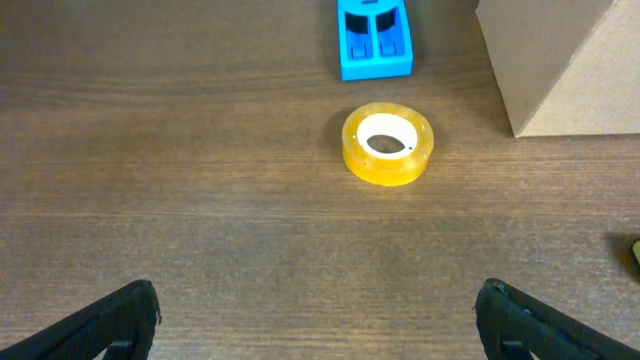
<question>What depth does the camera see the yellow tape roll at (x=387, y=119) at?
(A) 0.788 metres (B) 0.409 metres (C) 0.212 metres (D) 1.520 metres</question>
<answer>(C)</answer>
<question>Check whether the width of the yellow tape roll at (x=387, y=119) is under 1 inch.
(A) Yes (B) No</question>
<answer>(B)</answer>
